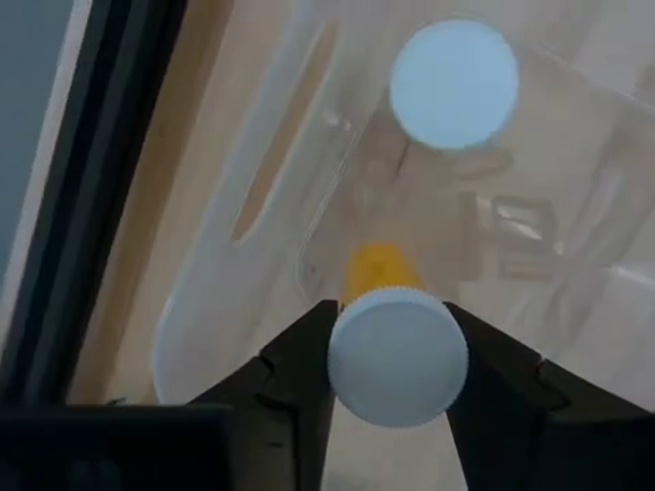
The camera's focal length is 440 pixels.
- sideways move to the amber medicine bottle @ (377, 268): Left: 0.3 cm.
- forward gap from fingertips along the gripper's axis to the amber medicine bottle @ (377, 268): 1.9 cm.
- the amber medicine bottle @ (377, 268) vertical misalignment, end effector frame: Up: 0.8 cm.
